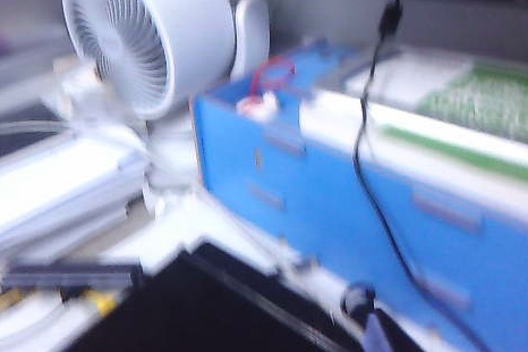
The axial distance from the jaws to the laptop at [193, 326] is 15.8 cm.
